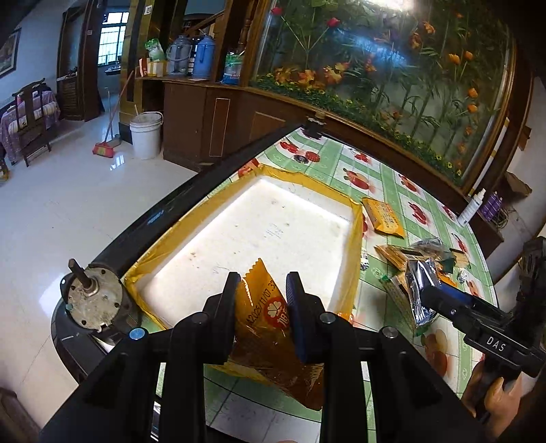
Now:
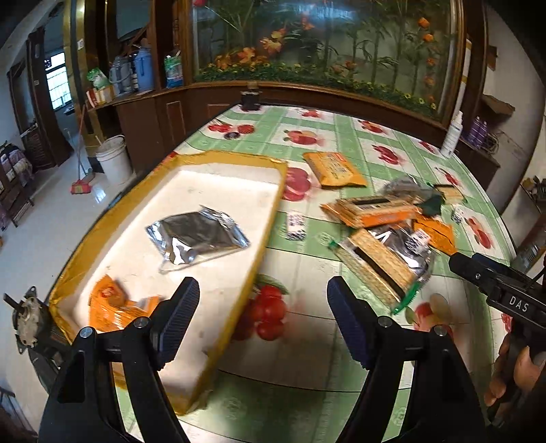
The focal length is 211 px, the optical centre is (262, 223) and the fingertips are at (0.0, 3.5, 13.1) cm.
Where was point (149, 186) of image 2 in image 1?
[238, 187]
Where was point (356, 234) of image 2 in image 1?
[400, 275]
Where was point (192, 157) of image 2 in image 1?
[279, 172]
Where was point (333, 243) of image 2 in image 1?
[385, 278]
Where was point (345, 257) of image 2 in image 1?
[391, 290]
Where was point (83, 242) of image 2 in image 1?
[174, 222]
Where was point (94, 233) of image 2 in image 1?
[185, 216]
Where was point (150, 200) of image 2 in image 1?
[235, 200]
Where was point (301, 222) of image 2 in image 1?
[366, 256]
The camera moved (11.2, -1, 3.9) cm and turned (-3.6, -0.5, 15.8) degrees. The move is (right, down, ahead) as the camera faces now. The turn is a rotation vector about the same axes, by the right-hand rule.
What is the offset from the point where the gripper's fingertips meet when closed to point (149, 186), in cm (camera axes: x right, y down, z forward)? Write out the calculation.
Match in image 1: (238, 187)
Lens distortion: too large to triangulate
Depth by eye ~ 27.0 cm
Right of the camera ~ -16.3 cm
Down from the camera ~ -5.3 cm
From the fingertips = (right, down, depth) - fingertips = (-16.3, -5.3, 27.0) - (0.0, 3.5, 13.1) = (-16.3, -8.8, 13.9) cm
Is that point where the fingertips would close? no
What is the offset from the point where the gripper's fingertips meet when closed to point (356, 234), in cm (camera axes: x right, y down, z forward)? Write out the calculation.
Match in image 1: (400, 275)
Lens distortion: too large to triangulate
Depth by eye ~ 21.6 cm
Right of the camera ~ 10.3 cm
Down from the camera ~ 1.3 cm
From the fingertips = (right, down, depth) - fingertips = (10.3, 1.3, 21.6) - (0.0, 3.5, 13.1) = (10.3, -2.2, 8.5) cm
Is that point where the fingertips would close? no
